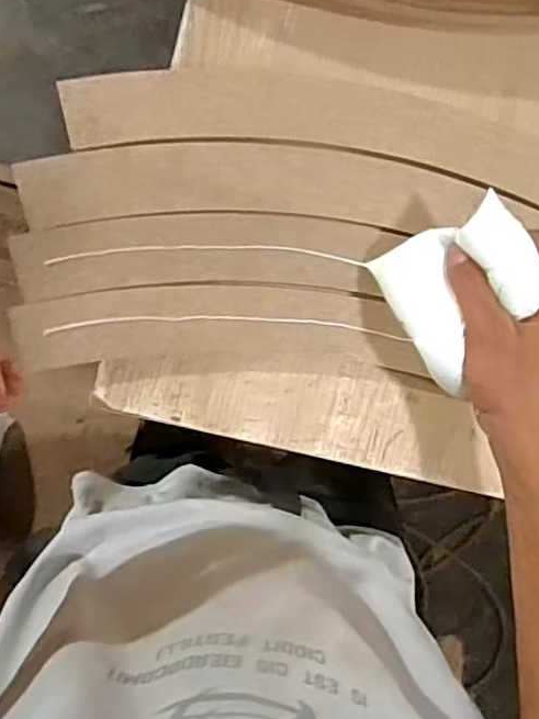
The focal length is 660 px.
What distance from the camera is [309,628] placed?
340 mm

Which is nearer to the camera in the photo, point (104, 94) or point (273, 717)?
point (273, 717)

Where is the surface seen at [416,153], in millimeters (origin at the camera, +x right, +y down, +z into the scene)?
(105, -147, 464)

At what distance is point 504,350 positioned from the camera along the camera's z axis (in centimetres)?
37.1

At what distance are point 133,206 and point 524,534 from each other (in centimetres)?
32.0

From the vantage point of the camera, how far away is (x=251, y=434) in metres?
0.474

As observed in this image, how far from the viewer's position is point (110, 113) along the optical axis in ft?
1.453

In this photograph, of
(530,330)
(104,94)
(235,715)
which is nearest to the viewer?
(235,715)

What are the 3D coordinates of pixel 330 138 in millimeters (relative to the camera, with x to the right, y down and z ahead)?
(44, -155, 458)

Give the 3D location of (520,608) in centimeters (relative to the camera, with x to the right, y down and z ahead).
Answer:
(14.7, 14.5, 38.3)

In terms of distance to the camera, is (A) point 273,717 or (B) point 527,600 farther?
(B) point 527,600

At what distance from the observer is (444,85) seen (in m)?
0.477

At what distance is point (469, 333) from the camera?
38.3cm

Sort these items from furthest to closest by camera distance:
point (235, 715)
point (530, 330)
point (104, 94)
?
point (104, 94) > point (530, 330) > point (235, 715)

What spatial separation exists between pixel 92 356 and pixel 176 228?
4.08 inches

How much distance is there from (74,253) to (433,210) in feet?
0.816

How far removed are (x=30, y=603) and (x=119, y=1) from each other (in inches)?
47.11

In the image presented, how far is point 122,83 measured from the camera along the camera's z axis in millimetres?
443

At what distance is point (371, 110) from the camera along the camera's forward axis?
46.5cm

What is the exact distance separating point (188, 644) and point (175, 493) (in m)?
0.228

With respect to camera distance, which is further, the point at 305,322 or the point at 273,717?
the point at 305,322

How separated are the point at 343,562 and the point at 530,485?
13.7 cm

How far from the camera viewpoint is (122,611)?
1.185ft
